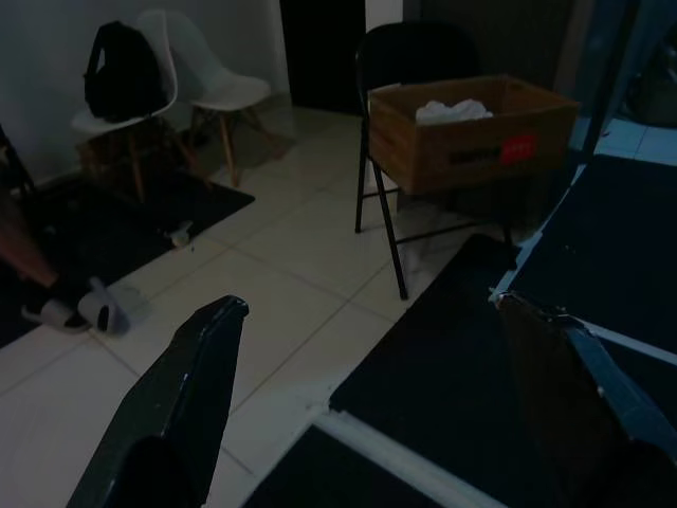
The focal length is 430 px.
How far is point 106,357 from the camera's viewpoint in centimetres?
121.7

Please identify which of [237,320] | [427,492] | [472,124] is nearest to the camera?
[237,320]

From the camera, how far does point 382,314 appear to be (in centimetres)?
126.7

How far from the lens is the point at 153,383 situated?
0.074m

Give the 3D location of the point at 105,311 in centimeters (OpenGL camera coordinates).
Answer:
(-68.1, -17.2, -125.0)

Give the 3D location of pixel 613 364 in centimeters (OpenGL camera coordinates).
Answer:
(4.6, -1.9, -7.3)

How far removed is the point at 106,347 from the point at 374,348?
768mm

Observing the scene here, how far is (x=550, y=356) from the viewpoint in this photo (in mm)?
83

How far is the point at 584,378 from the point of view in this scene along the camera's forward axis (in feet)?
0.240

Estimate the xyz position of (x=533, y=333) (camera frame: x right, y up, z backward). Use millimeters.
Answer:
(39, -17, -89)

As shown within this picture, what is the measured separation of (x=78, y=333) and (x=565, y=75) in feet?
5.340

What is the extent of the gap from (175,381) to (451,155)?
1.034 m

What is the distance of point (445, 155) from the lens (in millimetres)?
1030

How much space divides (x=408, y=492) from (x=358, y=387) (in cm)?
26.6

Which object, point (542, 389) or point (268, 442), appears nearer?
point (542, 389)

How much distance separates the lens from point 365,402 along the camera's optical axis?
1043mm

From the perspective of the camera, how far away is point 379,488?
89.3 cm

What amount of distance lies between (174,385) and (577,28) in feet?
4.818

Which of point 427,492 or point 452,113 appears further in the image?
point 452,113

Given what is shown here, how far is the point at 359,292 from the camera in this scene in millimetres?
1352

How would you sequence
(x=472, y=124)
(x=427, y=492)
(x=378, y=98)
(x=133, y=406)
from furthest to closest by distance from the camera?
(x=378, y=98) → (x=472, y=124) → (x=427, y=492) → (x=133, y=406)

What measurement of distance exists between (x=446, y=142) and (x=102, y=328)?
1071 millimetres

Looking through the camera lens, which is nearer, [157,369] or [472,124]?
[157,369]
